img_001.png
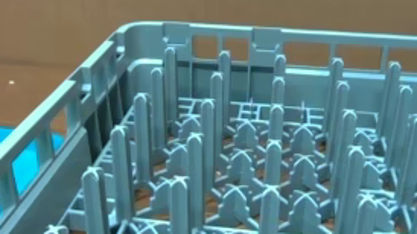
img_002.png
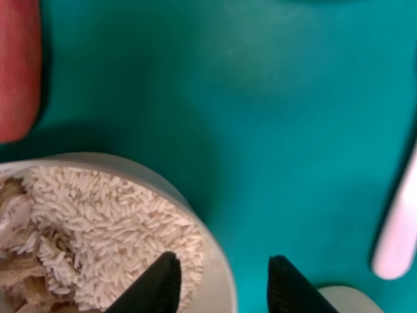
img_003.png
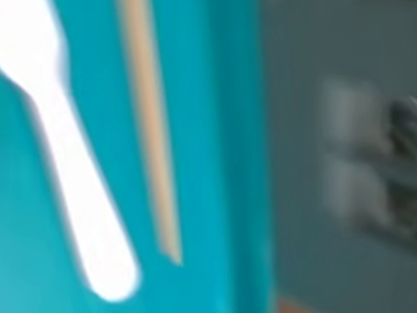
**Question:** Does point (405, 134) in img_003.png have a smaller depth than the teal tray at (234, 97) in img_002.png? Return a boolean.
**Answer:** False

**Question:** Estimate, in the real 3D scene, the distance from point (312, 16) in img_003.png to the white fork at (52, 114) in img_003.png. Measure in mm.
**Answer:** ~107 mm

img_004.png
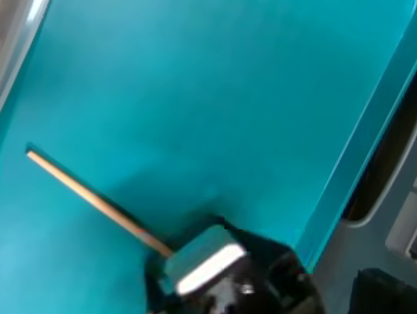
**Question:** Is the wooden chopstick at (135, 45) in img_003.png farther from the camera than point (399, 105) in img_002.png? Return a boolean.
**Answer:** True

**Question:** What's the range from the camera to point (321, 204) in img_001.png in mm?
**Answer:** ~384 mm

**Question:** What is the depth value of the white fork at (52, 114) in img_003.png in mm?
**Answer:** ~210 mm

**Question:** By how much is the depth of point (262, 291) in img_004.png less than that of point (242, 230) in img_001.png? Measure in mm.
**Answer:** 78 mm

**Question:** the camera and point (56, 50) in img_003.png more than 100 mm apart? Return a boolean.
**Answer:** True

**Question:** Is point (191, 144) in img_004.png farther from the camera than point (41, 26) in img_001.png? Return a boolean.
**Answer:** False

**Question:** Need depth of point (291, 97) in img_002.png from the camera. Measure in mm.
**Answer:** ~141 mm

